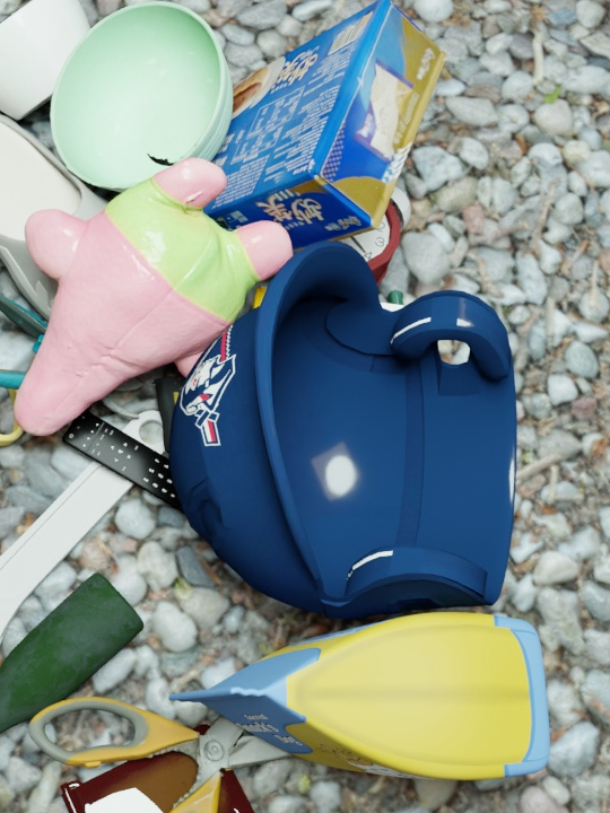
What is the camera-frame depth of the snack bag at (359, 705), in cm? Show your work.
Edges: (170, 696), (546, 696)
True size parallel to the image plane: about 24.7 cm
Apparent size = 546 - 170 = 376 px
Focal length: about 1040 px
Depth = focal length * true size / apparent size = 1040 * 24.7 / 376 = 68.3 cm
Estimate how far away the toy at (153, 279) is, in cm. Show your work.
Edges: (23, 380), (292, 256)
True size parallel to the image plane: about 21.4 cm
Apparent size = sqrt((292 - 23)^2 + (380 - 256)^2) = 296 px
Depth = focal length * true size / apparent size = 1040 * 21.4 / 296 = 75.2 cm
